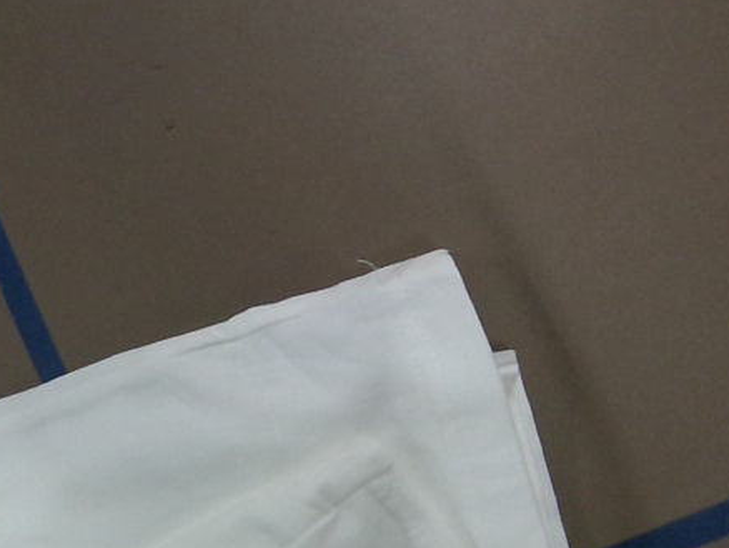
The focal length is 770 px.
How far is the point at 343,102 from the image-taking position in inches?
9.97

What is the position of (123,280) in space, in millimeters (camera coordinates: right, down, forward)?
(-81, 2, 255)

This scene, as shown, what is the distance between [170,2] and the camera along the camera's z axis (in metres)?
0.26

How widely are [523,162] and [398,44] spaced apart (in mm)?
56

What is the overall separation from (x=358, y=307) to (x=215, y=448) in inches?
2.57

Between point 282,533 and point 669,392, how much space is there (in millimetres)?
125

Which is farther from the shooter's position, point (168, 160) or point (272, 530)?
point (168, 160)

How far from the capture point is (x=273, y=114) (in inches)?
10.03

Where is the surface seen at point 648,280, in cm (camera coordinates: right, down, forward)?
(8.6, 0.2, 24.1)

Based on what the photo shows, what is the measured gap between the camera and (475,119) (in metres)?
0.25

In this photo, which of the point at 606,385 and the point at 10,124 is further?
the point at 10,124

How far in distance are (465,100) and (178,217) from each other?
101mm

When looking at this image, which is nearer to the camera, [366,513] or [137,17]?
[366,513]

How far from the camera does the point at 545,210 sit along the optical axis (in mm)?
245

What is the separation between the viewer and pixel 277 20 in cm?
25.6

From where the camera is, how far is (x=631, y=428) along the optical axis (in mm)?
239

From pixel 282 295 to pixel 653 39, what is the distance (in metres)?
0.14

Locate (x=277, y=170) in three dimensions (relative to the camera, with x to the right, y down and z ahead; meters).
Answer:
(-0.029, -0.034, 0.254)

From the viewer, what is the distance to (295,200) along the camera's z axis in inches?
9.94

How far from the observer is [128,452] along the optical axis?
25.0 centimetres
